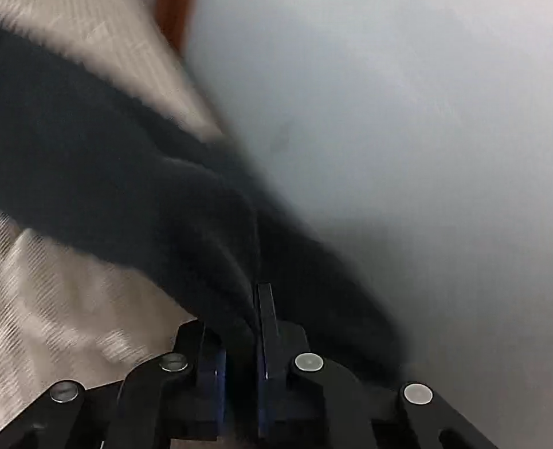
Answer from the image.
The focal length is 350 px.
**Question:** Straight-line distance, the spot at x=508, y=89 to the spot at x=172, y=67? [cm]
**Answer:** 22.5

**Question:** Out of the spot at x=508, y=89 and the spot at x=172, y=67, which is closer in?
**Answer:** spot at x=508, y=89

**Question:** How far away from the viewer does the spot at x=118, y=52 sit? [cm]
**Answer:** 22.3

**Question:** Depth to the spot at x=439, y=297, please. [cm]
**Answer:** 24.0

**Question:** Which is closer to the camera if you compare the spot at x=300, y=402 and the spot at x=383, y=158?
**Answer:** spot at x=300, y=402

